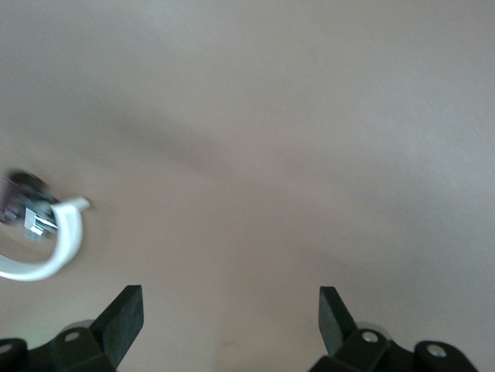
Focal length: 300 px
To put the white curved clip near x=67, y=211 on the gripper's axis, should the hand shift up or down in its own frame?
up
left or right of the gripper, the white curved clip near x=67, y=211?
left
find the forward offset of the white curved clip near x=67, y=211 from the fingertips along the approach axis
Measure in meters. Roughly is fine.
0.18 m
